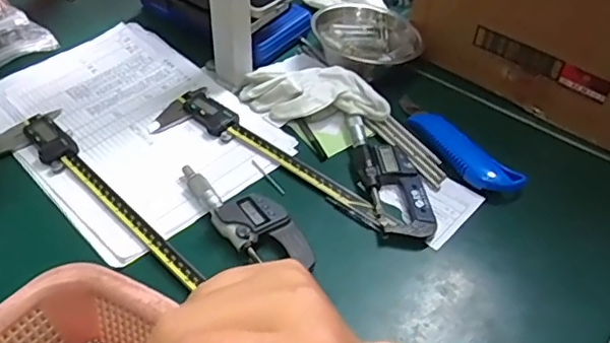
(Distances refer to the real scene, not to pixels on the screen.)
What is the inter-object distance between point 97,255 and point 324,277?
0.637 ft

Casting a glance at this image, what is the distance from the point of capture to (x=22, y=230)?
500 millimetres

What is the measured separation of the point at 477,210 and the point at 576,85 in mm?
167

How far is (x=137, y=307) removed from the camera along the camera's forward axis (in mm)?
381

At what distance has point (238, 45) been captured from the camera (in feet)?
1.951

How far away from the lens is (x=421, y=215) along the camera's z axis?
1.681 feet

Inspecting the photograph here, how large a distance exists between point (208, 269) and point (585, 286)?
31.4cm

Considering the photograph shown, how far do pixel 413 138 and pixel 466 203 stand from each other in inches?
3.59

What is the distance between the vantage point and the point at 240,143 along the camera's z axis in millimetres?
574

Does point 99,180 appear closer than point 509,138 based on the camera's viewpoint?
Yes

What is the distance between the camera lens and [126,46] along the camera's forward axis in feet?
2.181

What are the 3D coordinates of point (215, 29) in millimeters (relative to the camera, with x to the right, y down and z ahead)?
(-92, -145, 588)

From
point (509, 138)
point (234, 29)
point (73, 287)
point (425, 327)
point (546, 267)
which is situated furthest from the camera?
point (509, 138)

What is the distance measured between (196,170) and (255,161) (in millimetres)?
57

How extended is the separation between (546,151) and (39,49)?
0.568m

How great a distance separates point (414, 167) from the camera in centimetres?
54.7

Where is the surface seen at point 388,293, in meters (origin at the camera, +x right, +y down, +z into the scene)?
(0.069, 0.100, 0.470)

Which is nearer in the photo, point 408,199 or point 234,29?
point 408,199

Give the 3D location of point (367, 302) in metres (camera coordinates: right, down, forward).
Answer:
(0.050, 0.105, 0.459)

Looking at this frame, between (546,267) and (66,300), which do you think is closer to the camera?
(66,300)

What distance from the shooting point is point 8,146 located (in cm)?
55.5

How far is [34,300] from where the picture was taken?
0.384 m

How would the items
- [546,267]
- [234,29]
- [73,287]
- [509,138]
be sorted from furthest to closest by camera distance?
[509,138], [234,29], [546,267], [73,287]
